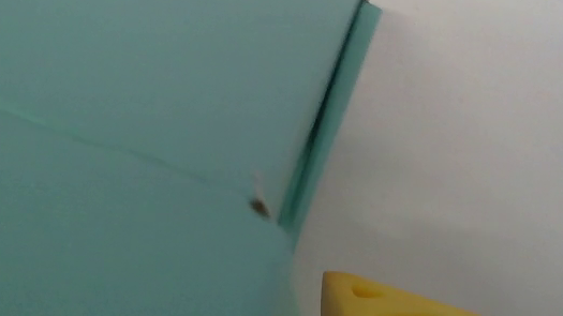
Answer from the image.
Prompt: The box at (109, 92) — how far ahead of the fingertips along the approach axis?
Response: ~5.9 centimetres

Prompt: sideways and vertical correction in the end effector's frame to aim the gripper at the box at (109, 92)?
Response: left 5.0 centimetres, up 2.6 centimetres

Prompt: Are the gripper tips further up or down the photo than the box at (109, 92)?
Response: down

